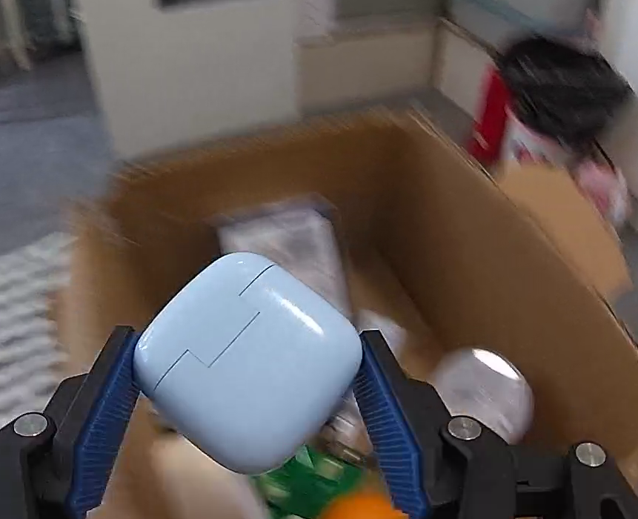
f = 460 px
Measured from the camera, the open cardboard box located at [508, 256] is 289 mm away.
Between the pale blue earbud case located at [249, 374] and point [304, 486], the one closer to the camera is the pale blue earbud case located at [249, 374].
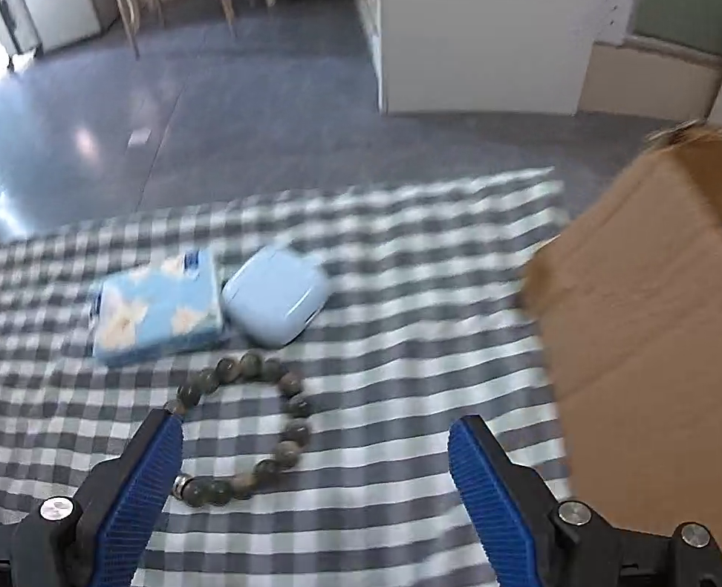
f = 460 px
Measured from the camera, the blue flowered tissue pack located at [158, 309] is 215 mm away.
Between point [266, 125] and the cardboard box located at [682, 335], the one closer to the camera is the cardboard box located at [682, 335].
